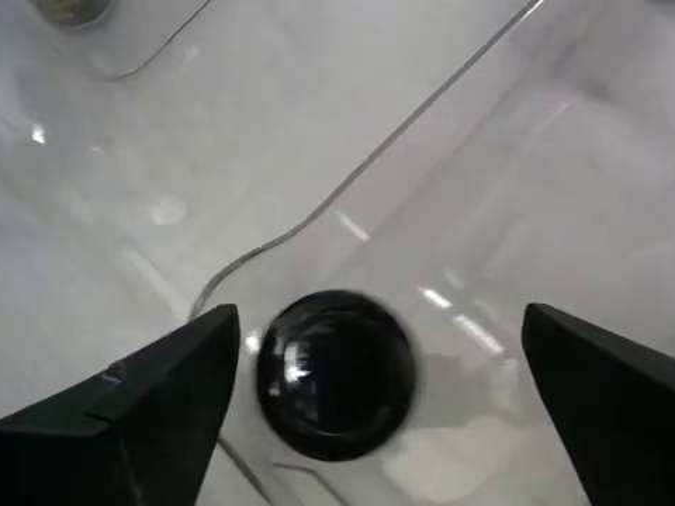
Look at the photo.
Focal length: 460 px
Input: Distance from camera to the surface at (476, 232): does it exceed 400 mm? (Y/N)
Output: N
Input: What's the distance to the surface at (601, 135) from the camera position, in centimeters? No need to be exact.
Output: around 25 cm
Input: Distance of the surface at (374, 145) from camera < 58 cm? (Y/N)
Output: Y
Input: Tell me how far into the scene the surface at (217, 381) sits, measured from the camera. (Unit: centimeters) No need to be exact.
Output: around 9 cm
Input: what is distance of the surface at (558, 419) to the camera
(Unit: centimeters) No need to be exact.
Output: around 9 cm
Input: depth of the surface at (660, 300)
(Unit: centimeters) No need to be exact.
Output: around 23 cm
